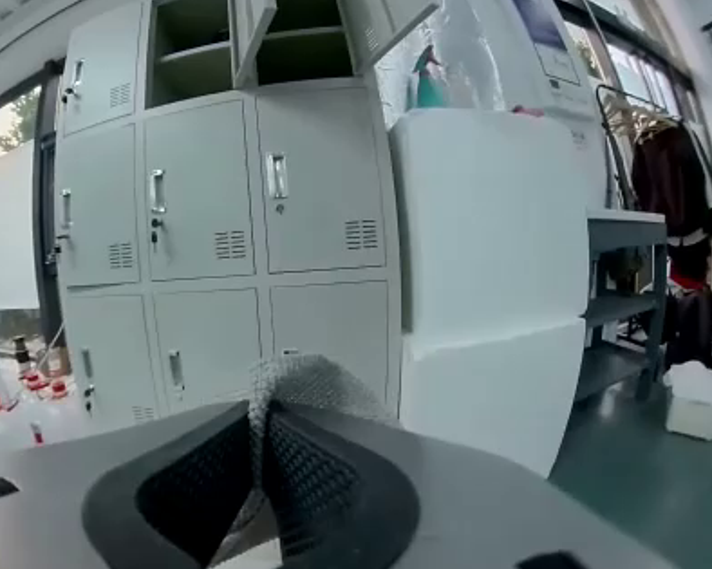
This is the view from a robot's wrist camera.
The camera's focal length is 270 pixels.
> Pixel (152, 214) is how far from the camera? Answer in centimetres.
50.5 cm
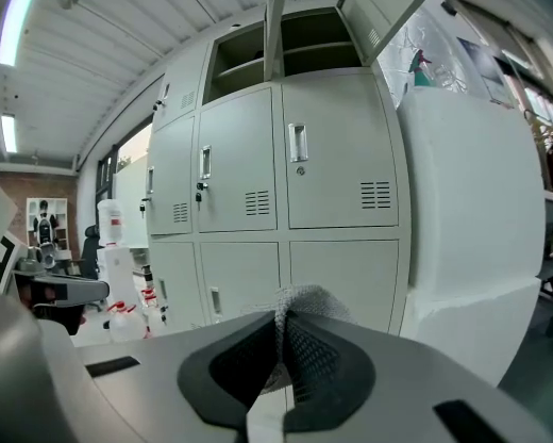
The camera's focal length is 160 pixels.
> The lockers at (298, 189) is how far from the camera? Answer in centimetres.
38.7 cm
